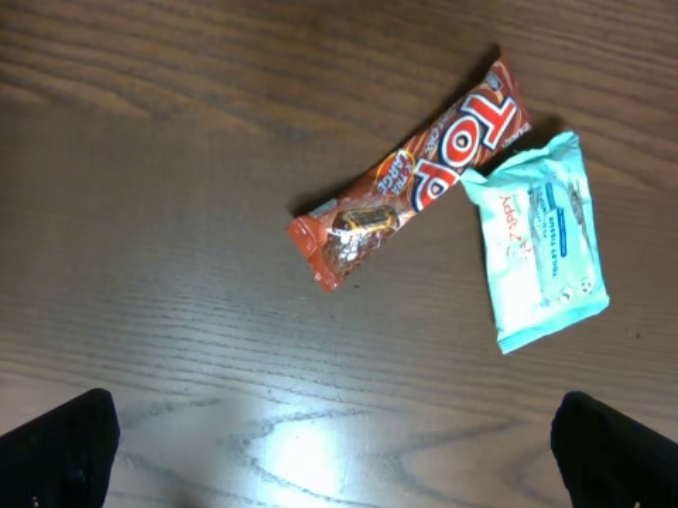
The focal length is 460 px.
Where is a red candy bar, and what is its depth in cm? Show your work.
Pixel: (336, 234)
Opposite edges: (308, 259), (518, 94)
Size in pixels = √((518 - 308)² + (259 - 94)²) = 267 px
Physical size ≈ 16.7 cm
Distance from the camera = focal length × physical size / size in pixels = 460 × 16.7 / 267 = 28.8 cm
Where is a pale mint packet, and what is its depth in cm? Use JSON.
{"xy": [531, 198], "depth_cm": 27.9}
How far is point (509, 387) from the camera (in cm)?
33.5
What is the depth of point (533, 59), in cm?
30.3
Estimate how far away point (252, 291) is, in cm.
30.7
